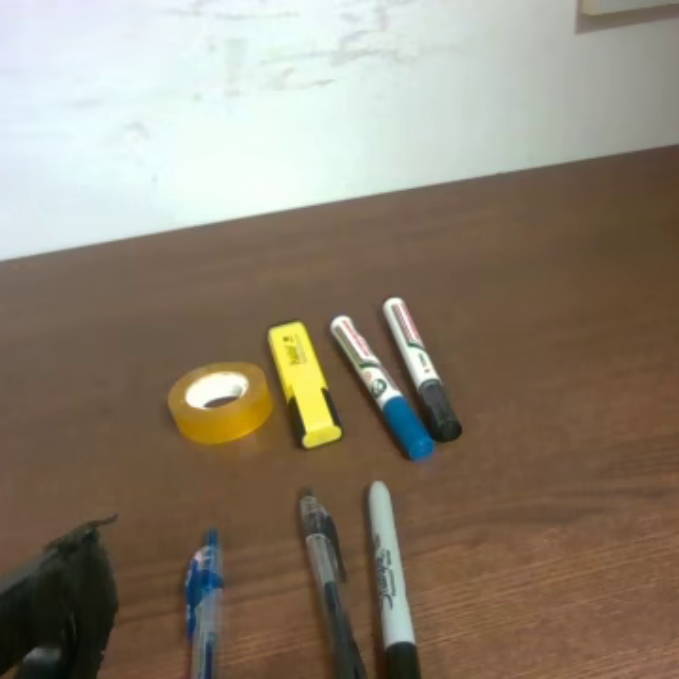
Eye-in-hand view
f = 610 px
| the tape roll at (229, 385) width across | 2.2 inches |
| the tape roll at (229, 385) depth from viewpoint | 14.5 inches |
